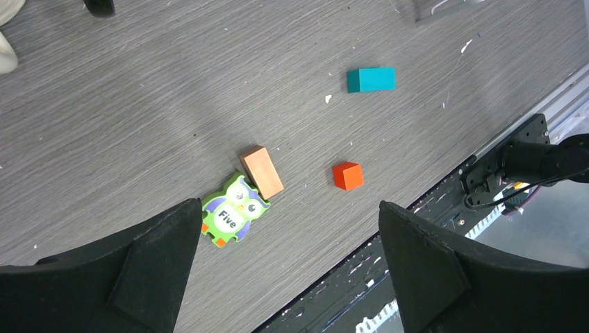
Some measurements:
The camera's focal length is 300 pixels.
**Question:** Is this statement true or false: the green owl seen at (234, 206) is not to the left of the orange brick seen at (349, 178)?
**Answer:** false

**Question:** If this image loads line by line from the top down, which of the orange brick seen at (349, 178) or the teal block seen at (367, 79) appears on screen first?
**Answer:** the teal block

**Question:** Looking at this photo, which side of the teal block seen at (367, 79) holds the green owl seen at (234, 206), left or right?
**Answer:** left

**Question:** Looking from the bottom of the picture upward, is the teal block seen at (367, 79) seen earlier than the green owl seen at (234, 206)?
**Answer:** no

